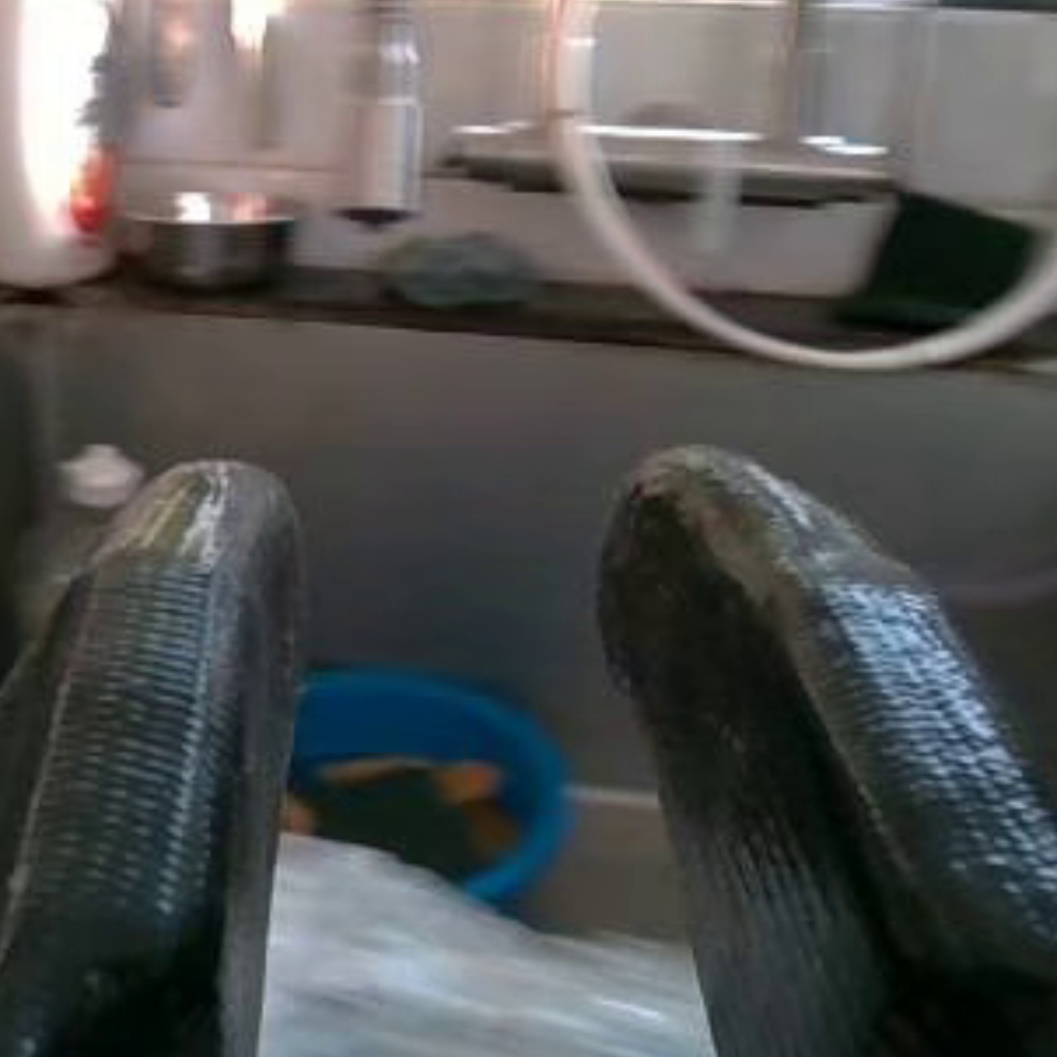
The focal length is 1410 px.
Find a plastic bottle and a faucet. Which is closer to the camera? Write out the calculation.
Plastic bottle: at (96, 484), depth ≈ 60.3 cm
Faucet: at (386, 152), depth ≈ 42.2 cm
Depths: 42.2 < 60.3
Answer: faucet
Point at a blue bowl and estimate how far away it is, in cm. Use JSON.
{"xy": [362, 712], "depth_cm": 64.9}
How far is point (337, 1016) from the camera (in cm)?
17.7
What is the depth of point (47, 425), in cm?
64.5
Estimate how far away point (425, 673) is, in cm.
66.3
